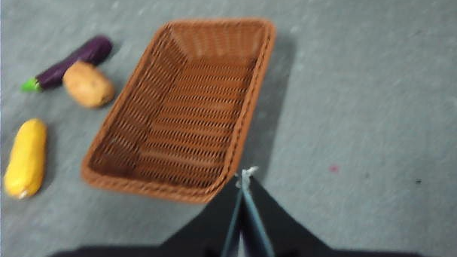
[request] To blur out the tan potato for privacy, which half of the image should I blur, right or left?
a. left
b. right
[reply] a
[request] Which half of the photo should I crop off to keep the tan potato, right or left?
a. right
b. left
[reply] a
